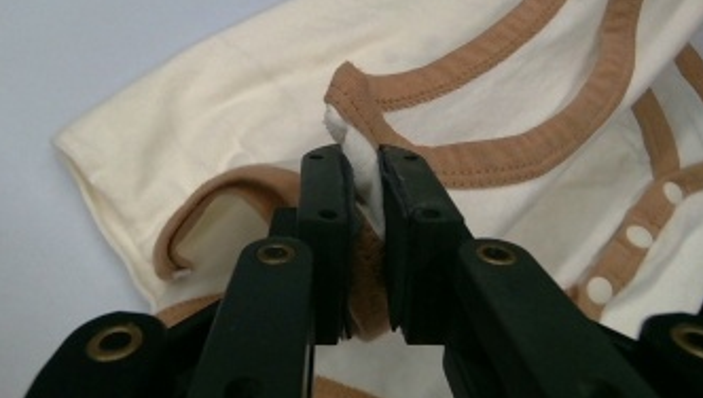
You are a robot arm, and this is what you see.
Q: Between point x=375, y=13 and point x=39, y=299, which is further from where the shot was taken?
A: point x=375, y=13
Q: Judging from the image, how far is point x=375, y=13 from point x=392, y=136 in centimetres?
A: roughly 13.4 centimeters
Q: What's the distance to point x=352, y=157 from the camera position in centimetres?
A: roughly 10.9 centimeters
